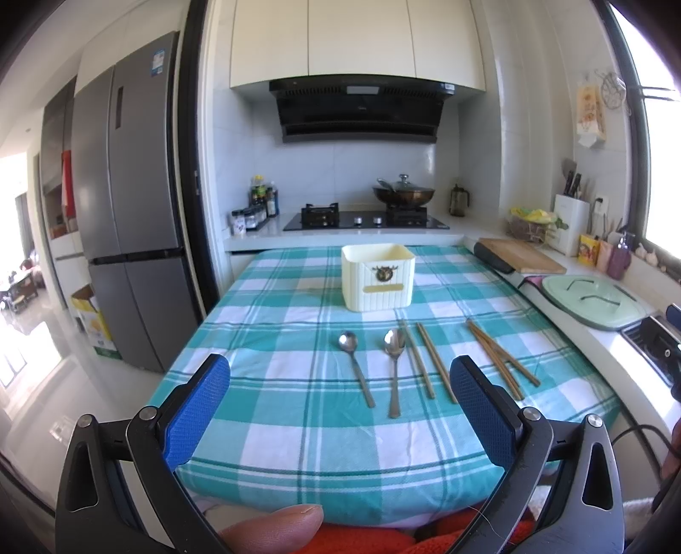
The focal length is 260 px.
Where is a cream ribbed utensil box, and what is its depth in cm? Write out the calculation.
Pixel: (377, 274)
Opposite edges: (341, 279), (413, 275)
Apparent size = √((413 - 341)² + (279 - 275)²) = 72 px
Physical size ≈ 16.4 cm
Distance = focal length · physical size / apparent size = 260 · 16.4 / 72 = 59.2 cm
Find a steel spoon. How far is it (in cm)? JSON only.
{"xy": [348, 339], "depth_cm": 48.3}
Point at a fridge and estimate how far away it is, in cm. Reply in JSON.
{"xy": [145, 283], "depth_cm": 104.6}
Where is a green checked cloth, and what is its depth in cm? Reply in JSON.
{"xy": [294, 433], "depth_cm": 31.2}
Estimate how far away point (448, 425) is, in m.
0.30
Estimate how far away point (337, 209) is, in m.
1.27
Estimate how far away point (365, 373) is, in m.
0.42
